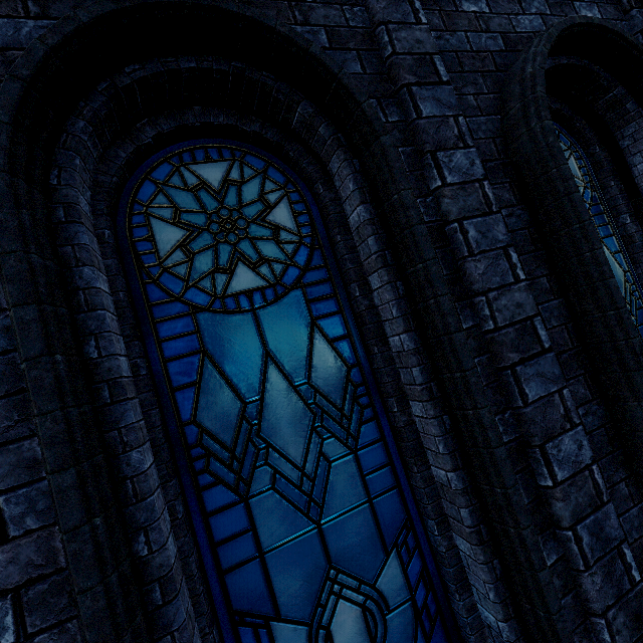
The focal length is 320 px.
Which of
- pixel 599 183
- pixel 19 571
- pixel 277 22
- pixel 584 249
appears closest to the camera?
pixel 19 571

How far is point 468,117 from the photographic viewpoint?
7.67 ft

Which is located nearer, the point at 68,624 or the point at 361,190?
the point at 68,624

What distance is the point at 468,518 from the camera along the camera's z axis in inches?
67.7

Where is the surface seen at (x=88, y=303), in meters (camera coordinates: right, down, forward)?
(-1.01, -0.08, 1.40)

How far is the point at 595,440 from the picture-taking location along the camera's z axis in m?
2.13

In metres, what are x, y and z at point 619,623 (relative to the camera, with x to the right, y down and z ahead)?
(1.71, 1.74, 1.85)

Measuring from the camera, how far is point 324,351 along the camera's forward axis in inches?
84.1

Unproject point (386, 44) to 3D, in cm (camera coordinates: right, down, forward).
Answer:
(44, -187, 217)

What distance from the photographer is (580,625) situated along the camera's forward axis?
1854 mm

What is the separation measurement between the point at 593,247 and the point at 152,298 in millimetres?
2772

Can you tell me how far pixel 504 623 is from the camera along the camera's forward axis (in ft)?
5.49

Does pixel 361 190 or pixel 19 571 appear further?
pixel 361 190

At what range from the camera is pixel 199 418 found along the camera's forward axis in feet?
6.09

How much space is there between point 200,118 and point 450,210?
1.71 meters

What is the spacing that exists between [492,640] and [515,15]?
450 cm

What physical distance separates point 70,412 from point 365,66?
2558mm

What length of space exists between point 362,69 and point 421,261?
4.76ft

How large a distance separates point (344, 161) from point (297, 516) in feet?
6.99

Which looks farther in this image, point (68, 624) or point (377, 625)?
point (377, 625)

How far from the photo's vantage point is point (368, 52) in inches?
85.8

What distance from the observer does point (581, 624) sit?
1856 millimetres

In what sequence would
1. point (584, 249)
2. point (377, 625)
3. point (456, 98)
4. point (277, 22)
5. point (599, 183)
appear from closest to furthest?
point (277, 22) < point (377, 625) < point (584, 249) < point (456, 98) < point (599, 183)
